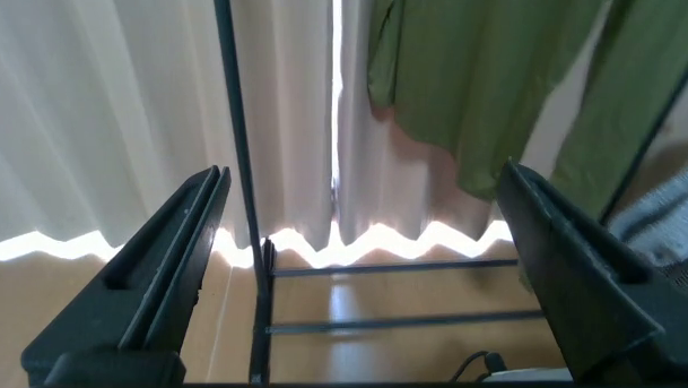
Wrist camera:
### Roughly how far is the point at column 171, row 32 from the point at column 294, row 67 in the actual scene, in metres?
Somewhere around 0.244 m.

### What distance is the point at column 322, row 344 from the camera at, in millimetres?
About 853 mm from the camera.

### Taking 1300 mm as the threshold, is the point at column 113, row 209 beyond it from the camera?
No

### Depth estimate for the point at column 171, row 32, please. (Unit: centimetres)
Its depth is about 70.4 cm.

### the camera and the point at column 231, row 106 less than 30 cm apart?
No

